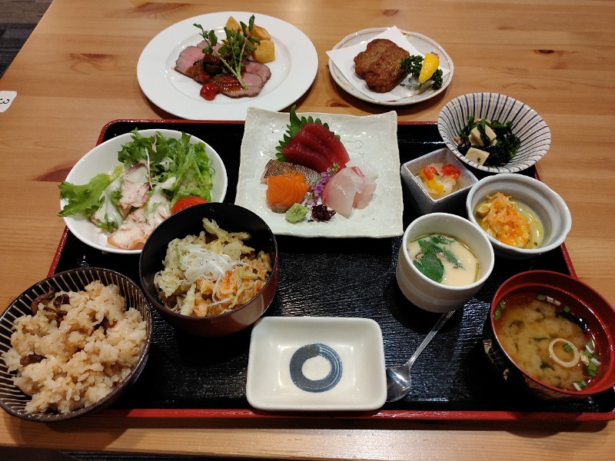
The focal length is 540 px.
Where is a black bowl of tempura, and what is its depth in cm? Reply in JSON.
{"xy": [210, 269], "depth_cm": 47.9}
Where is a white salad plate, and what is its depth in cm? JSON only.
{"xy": [223, 107], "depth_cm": 66.5}
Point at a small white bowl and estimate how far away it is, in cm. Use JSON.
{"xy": [106, 165], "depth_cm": 59.0}
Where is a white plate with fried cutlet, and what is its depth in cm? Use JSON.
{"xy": [405, 85], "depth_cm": 70.4}
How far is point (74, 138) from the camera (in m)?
0.647
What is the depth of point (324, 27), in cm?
79.6
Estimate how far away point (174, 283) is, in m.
0.474
